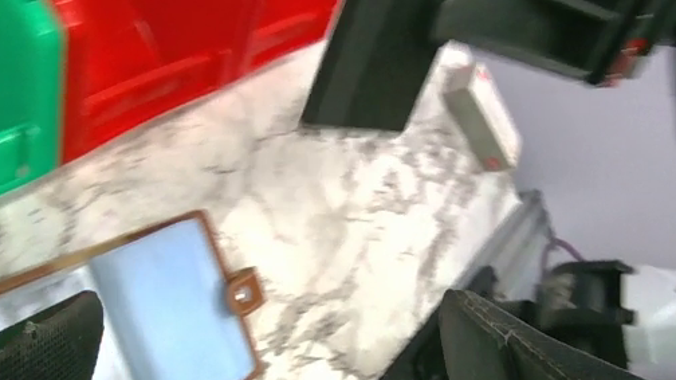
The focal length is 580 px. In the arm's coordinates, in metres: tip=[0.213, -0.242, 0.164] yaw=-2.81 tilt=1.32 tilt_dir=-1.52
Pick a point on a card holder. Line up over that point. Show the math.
Card holder: pixel (177, 360)
Spot straight below the gripper: (13, 349)
Offset right in the image ≈ 0.078 m
Offset up in the image ≈ 0.000 m
Image right, in the arm's axes = (cos(yaw), sin(yaw)) = (cos(-2.81), sin(-2.81)) = (-0.946, -0.326)
Image up, in the arm's axes = (-sin(yaw), cos(yaw)) = (0.326, -0.946)
Move = offset right * image right + offset up * image up = 0.078 * (-0.946, -0.326) + 0.000 * (0.326, -0.946) = (-0.074, -0.025) m
New position = tip + move = (0.213, -0.242) + (-0.074, -0.025) = (0.139, -0.267) m
Length of the move = sqrt((-0.074)^2 + (-0.025)^2) = 0.078 m
Lined up already (within 0.02 m)? 0.078 >= 0.02, so no
